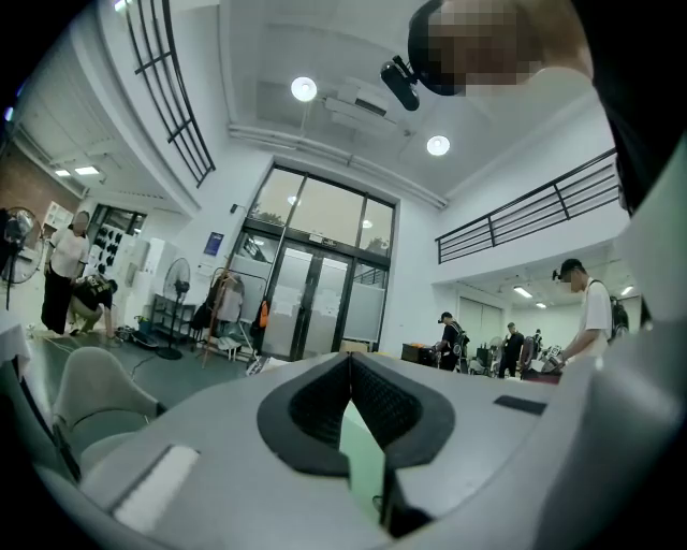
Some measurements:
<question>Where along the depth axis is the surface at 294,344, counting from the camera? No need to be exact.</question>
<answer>Estimated at 272 centimetres.</answer>
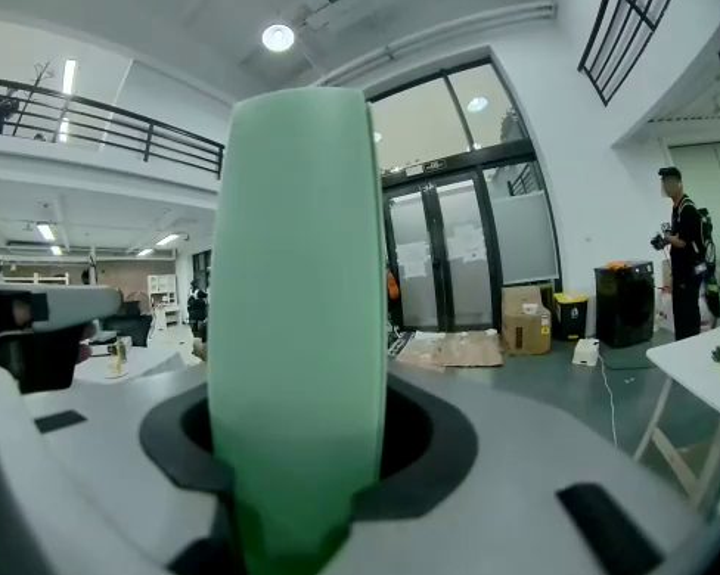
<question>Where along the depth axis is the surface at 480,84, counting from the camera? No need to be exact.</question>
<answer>Estimated at 246 centimetres.</answer>
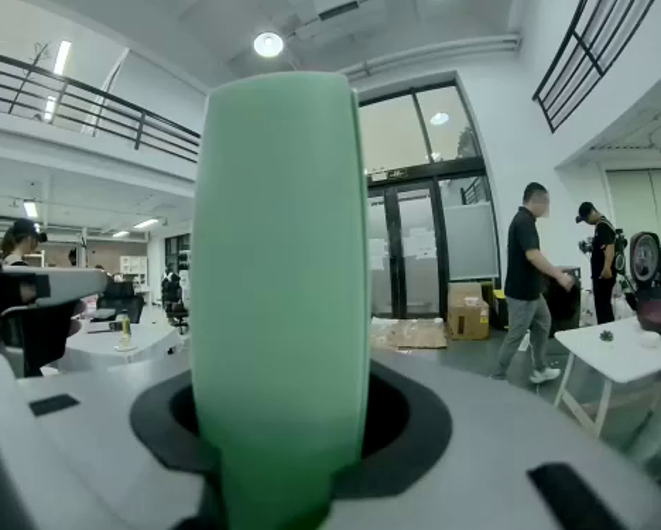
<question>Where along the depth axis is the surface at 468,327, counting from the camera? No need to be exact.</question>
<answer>Estimated at 246 centimetres.</answer>
